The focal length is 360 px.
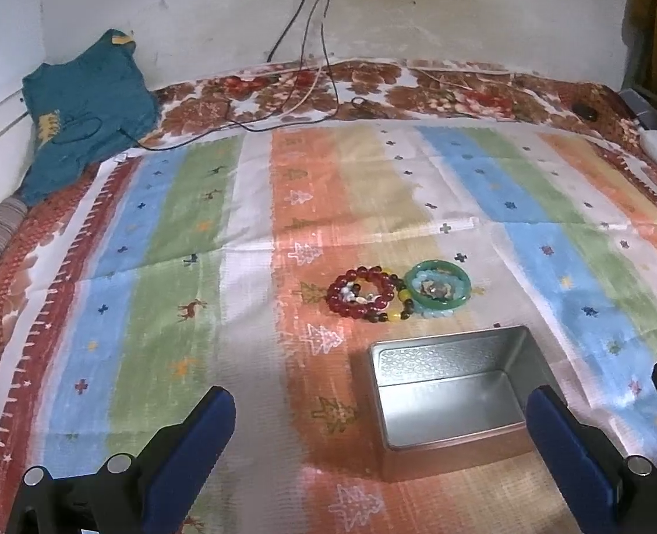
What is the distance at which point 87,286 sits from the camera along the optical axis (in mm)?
420

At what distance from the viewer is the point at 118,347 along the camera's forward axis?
1.136ft

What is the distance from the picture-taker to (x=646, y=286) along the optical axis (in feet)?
1.248

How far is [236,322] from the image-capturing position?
366 mm

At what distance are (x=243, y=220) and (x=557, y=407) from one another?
47.1 cm

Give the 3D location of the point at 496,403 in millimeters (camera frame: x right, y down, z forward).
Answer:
(150, 124, 282)

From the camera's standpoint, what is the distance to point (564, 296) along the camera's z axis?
0.378 meters

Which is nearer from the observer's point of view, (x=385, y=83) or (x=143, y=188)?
(x=143, y=188)

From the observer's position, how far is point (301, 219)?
1.655 feet

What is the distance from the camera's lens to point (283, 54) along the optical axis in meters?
0.957

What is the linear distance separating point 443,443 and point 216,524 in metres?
0.181

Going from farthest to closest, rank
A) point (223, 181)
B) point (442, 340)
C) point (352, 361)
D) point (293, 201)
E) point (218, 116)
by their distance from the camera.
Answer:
1. point (218, 116)
2. point (223, 181)
3. point (293, 201)
4. point (352, 361)
5. point (442, 340)

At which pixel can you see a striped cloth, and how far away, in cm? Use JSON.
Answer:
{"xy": [189, 268], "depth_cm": 42.8}

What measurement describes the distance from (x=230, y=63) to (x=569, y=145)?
1.004 metres

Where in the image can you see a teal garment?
(84, 111)

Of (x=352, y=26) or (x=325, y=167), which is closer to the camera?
(x=325, y=167)

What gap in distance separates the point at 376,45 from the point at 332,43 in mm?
135

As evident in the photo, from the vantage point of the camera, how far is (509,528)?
18.7 centimetres

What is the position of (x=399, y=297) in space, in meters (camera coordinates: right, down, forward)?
(0.079, 0.034, 0.392)
